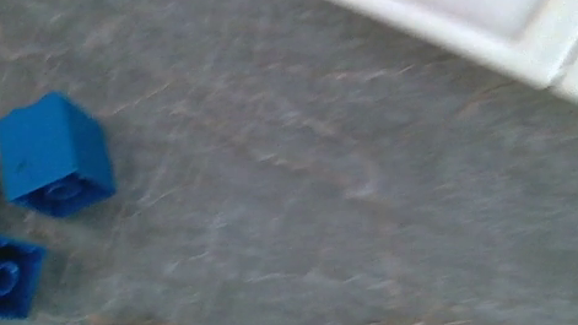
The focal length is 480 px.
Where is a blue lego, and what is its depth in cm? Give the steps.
Pixel: (55, 166)
Endpoints: (41, 99), (66, 215)
Apparent size = √((66 − 41)² + (215 − 99)²) = 119 px
Physical size ≈ 5.1 cm
Depth = focal length × physical size / apparent size = 480 × 5.1 / 119 = 20.6 cm
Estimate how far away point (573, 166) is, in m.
0.176
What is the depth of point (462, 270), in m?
0.173
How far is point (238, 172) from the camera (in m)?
0.204
